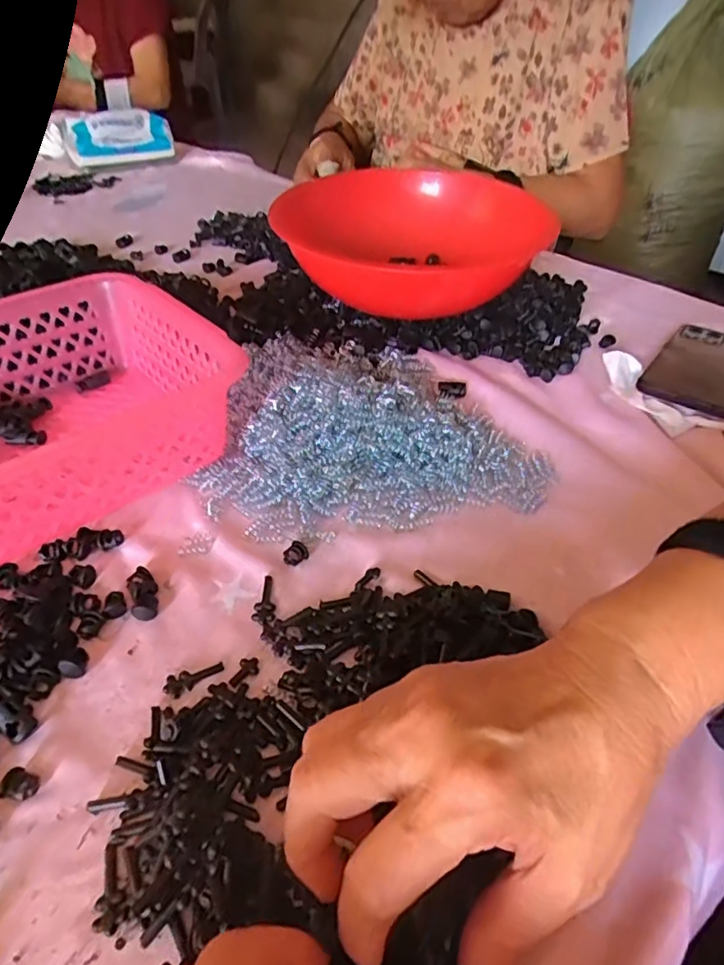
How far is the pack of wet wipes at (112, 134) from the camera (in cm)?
95.1
